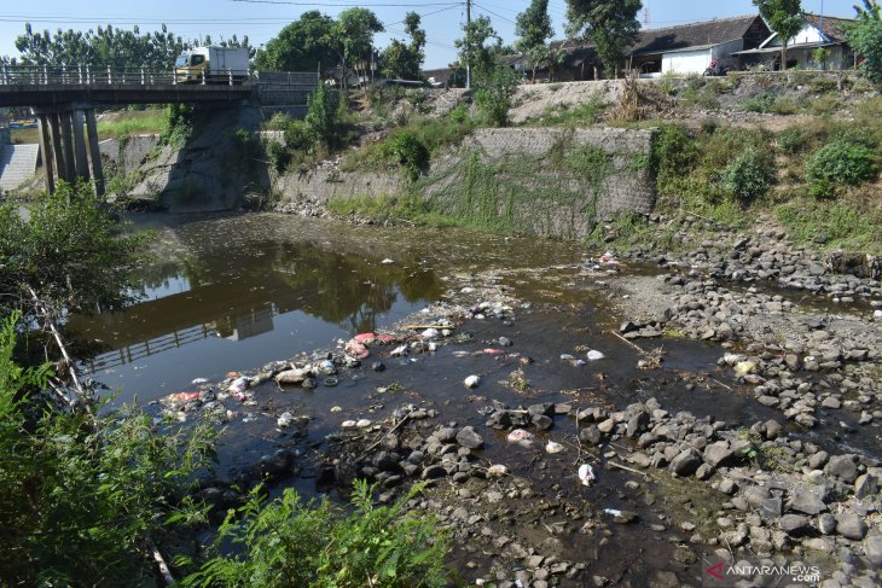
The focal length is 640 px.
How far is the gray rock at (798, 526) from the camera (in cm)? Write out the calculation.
Edge pixels: (780, 526), (812, 526)
True size ≈ 27.2 cm
Size in pixels = 812 - 780 = 32 px
Distance from the camera = focal length · true size / size in pixels = 640 · 27.2 / 32 = 544.0 cm
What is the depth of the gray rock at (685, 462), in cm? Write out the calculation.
Edge pixels: (673, 474), (697, 450)
True size ≈ 33.9 cm
Size in pixels = √((697 - 673)² + (474 - 450)²) = 34 px
Distance from the camera = focal length · true size / size in pixels = 640 · 33.9 / 34 = 638.1 cm
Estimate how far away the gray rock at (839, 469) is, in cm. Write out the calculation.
Edge pixels: (824, 469), (858, 469)
True size ≈ 31.8 cm
Size in pixels = 858 - 824 = 34 px
Distance from the camera = focal length · true size / size in pixels = 640 · 31.8 / 34 = 598.6 cm
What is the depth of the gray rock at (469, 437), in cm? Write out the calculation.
Edge pixels: (455, 438), (482, 438)
True size ≈ 30.6 cm
Size in pixels = 482 - 455 = 27 px
Distance from the camera = focal length · true size / size in pixels = 640 · 30.6 / 27 = 725.3 cm
